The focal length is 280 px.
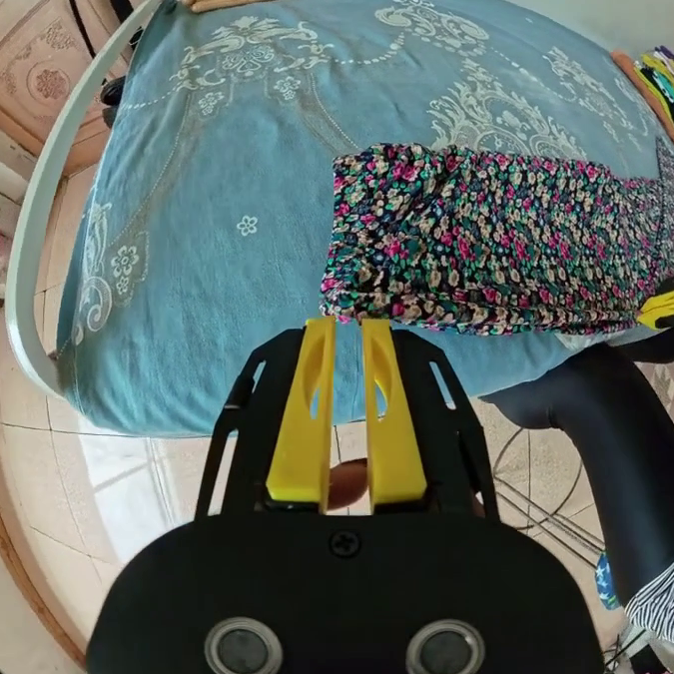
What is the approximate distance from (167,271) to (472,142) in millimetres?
392

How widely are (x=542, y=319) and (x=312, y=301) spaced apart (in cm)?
22.4

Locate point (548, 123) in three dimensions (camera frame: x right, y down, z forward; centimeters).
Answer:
(34.1, -34.7, 29.3)

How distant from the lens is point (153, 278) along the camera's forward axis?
25.3cm

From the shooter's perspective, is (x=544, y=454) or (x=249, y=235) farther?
(x=544, y=454)

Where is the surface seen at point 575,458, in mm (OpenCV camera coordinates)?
(962, 502, 824)

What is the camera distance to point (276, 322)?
0.25m

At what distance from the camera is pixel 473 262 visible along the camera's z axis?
24.6 centimetres

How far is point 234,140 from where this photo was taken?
0.27 m

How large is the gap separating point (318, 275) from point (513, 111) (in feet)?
1.33

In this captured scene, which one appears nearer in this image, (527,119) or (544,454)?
(527,119)

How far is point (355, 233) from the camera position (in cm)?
24.7

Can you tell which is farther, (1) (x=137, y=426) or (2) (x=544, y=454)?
(2) (x=544, y=454)

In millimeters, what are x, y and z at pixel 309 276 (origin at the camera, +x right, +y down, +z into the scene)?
(-26, -57, 257)

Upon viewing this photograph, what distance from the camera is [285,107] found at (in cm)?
28.1

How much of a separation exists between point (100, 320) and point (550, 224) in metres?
0.52

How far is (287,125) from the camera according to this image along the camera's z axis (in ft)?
0.91

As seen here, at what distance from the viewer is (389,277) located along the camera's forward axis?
23.8 cm

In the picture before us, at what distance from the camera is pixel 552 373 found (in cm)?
31.1

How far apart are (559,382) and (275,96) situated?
0.54m

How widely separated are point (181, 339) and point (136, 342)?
5.4 centimetres
